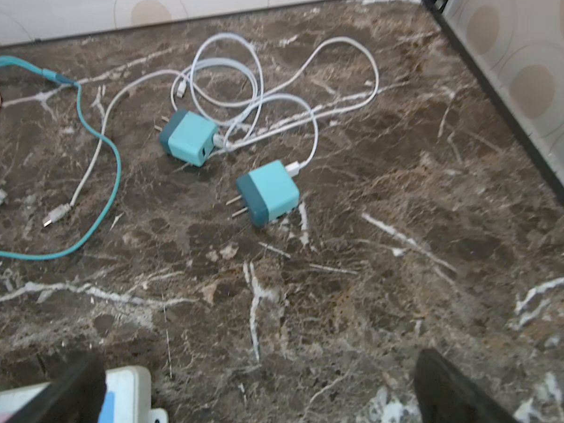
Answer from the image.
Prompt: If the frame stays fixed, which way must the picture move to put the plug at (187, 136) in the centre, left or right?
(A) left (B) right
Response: (B)

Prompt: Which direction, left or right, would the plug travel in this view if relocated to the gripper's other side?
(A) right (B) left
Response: (A)

